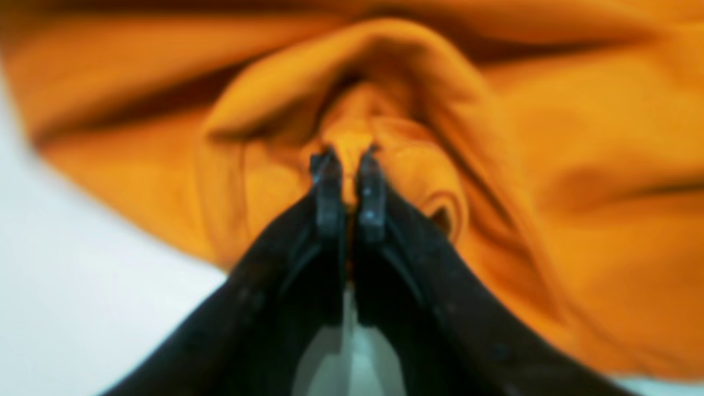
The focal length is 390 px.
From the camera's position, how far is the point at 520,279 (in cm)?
13.0

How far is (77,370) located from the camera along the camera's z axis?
0.12 metres

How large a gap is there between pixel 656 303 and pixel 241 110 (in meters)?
0.15

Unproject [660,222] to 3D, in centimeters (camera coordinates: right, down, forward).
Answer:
(11.0, 0.9, 13.6)

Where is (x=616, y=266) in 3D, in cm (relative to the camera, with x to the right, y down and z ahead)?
(9.2, 2.4, 13.2)

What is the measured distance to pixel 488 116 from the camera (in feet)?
0.41

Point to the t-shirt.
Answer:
[603,133]

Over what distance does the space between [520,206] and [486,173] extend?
0.61 inches

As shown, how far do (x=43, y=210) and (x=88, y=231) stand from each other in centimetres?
1.5

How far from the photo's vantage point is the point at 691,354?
0.13 meters

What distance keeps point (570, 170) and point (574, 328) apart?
54mm

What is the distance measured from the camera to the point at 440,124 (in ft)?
0.42

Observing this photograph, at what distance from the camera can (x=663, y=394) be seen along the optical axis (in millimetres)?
138

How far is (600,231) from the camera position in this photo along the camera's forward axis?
13.4 cm

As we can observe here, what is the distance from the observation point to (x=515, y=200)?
0.12m
